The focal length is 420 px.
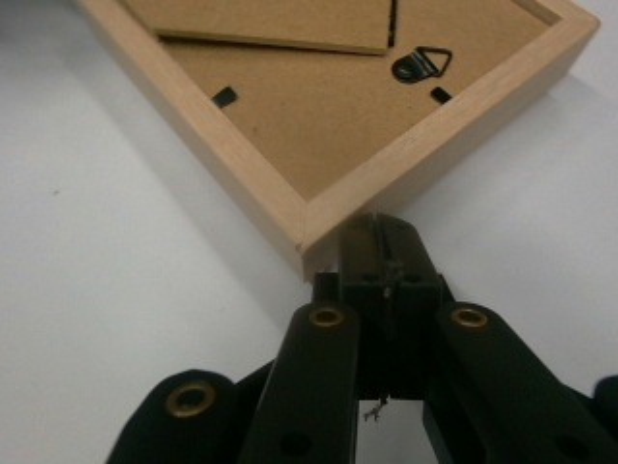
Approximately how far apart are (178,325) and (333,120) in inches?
2.80

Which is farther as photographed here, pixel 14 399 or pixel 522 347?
pixel 14 399

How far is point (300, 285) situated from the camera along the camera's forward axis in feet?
0.404

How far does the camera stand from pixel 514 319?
11.7 cm

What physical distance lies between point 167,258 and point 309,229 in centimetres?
5.9

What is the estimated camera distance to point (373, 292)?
0.073 meters

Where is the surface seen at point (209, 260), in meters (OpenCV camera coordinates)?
(-0.030, 0.008, 0.128)

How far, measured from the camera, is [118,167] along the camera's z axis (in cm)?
14.2

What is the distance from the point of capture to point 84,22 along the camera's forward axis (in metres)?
0.173

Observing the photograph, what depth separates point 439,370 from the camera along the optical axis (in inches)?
2.75

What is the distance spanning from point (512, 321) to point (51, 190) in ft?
0.487

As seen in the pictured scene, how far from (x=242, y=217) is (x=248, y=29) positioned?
0.189ft

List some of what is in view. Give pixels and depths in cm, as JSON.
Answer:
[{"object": "black hanging hook", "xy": [421, 64], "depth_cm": 12.5}]

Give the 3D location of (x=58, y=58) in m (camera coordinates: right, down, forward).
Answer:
(-0.095, -0.066, 0.165)

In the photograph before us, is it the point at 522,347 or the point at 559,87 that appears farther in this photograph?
the point at 559,87

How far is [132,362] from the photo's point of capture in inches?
4.54

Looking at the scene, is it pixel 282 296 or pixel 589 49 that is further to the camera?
pixel 589 49

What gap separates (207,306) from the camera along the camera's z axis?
0.122m
